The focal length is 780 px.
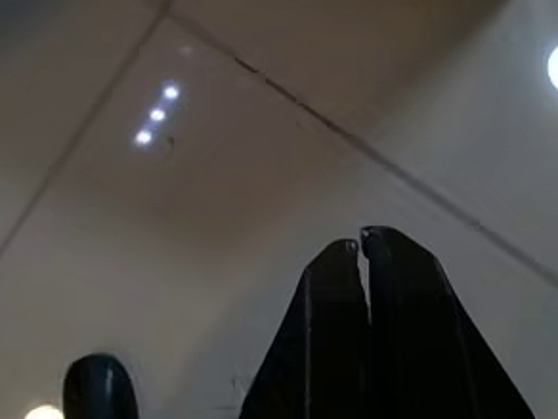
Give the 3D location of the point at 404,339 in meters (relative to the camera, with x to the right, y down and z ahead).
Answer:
(0.013, 0.013, 0.081)

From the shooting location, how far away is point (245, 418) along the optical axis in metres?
0.078

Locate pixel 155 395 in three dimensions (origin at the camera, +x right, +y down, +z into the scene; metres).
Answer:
(-0.109, 0.161, 0.710)

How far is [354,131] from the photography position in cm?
68.8

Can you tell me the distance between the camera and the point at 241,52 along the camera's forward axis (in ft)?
2.385

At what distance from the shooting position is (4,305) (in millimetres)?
755

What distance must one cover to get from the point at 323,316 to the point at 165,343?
25.68 inches

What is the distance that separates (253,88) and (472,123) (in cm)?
20.4

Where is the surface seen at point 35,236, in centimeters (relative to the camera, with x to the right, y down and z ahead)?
(-23.5, 2.3, 76.0)

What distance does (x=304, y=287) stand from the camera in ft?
0.302

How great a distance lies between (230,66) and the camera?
729 mm

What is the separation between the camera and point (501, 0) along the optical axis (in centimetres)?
65.9

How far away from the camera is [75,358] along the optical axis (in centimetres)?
74.3

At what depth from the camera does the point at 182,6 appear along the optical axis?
0.752 m
